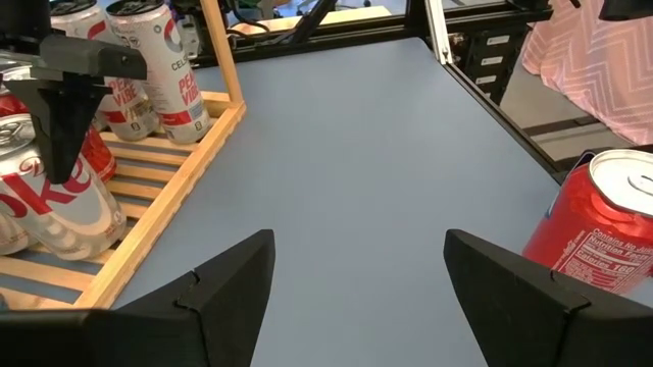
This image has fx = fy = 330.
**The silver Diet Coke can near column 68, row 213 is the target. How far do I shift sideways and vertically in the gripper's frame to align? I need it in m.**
left 0.220 meters, then down 0.054 meters

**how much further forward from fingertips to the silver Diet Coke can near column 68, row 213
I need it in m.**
0.142 meters

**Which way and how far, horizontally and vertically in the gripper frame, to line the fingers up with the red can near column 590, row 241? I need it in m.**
right 0.144 meters, then down 0.041 meters

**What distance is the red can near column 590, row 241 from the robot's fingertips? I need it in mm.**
167 millimeters

